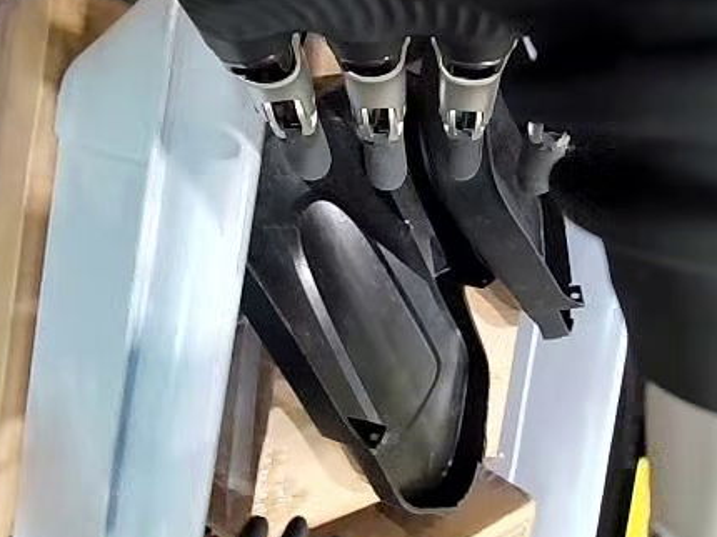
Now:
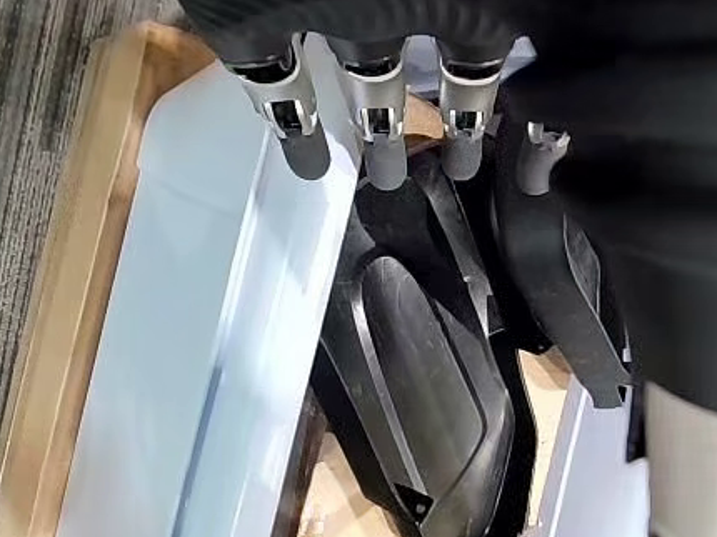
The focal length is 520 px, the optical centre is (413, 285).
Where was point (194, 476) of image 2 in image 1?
[131, 409]
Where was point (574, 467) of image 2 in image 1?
[529, 403]
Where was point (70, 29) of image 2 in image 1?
out of view
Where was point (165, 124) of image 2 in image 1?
[80, 83]
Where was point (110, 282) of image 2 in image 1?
[41, 258]
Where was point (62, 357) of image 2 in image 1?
out of view
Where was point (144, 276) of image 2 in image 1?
[74, 244]
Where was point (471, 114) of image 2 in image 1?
on the gripper
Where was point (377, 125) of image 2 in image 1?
on the gripper
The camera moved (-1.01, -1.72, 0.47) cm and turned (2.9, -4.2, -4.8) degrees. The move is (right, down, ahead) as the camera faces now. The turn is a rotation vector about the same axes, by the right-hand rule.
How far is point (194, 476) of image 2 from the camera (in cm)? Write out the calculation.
Same point in image 1: (131, 409)
Lens distortion: small
Without the rotation = (131, 409) rotated by (-2.9, 4.2, 4.8) degrees = (165, 410)
Disparity in y = 410 − 476 = -66 px
Pixels from centre = 410 − 285 = 125 px
Depth = (focal length × move down − pixels from centre × move ahead) ÷ disparity = (520 × (-1.72) − 125 × 0.47) ÷ (-66) = (-894.4 − 58.75) ÷ (-66) = -953.15 ÷ (-66) = 14.4 cm
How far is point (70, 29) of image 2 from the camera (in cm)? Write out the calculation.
Same point in image 1: out of view, so can't triangulate
Depth by eye ≈ 46.7 cm
